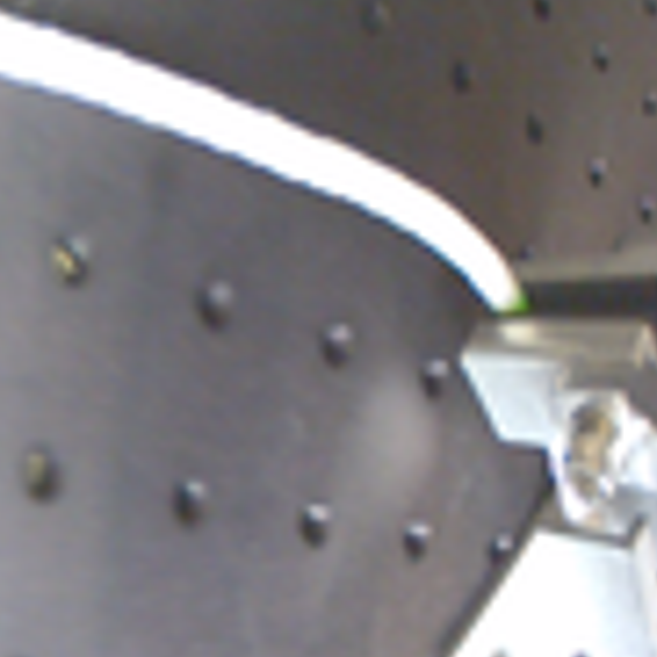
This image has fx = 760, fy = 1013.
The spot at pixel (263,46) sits 129 mm from the camera.
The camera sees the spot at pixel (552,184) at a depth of 173 mm.
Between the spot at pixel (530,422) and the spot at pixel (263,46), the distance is 70 mm.
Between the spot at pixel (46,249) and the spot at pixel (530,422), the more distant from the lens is the spot at pixel (530,422).
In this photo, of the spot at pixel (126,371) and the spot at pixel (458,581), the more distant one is the spot at pixel (458,581).
